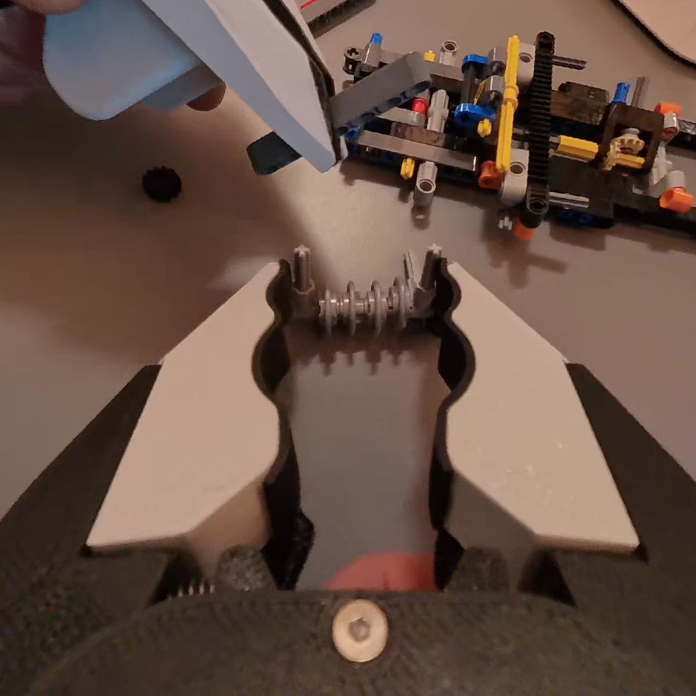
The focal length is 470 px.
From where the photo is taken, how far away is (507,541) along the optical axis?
0.067m

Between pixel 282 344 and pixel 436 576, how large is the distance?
0.091 m

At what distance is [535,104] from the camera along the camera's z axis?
17.6cm

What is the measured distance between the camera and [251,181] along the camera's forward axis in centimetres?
18.0

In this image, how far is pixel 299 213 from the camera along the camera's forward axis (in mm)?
177

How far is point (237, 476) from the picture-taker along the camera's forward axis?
0.072 m

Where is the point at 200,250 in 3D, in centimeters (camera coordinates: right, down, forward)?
(-5.4, -3.7, 17.1)

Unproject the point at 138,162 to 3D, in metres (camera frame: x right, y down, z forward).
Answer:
(-0.082, -0.073, 0.179)

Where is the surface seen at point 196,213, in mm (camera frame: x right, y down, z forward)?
(-57, -52, 175)

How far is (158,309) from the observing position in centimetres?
16.4

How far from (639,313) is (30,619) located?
0.639 ft

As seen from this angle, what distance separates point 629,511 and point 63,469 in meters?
0.083

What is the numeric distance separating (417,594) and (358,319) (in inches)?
4.24

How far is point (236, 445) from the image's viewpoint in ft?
0.253

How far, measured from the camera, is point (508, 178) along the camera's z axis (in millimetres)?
160

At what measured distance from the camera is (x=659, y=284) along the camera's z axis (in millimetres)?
179
